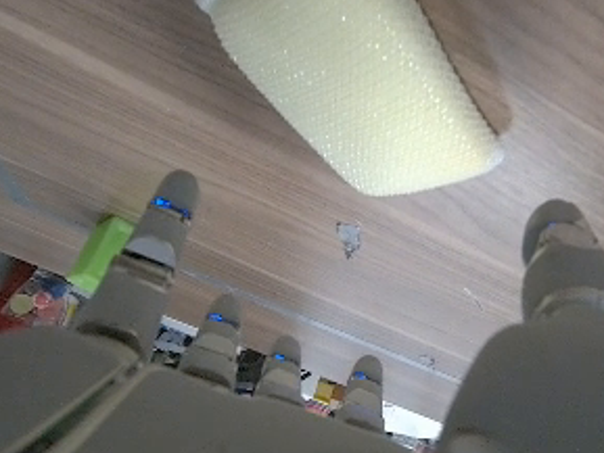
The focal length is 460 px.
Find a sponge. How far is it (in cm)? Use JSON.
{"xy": [327, 36], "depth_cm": 15.0}
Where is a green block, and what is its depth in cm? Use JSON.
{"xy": [103, 236], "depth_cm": 38.3}
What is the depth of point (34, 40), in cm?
22.1
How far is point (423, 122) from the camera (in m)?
0.169
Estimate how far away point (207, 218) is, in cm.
33.8
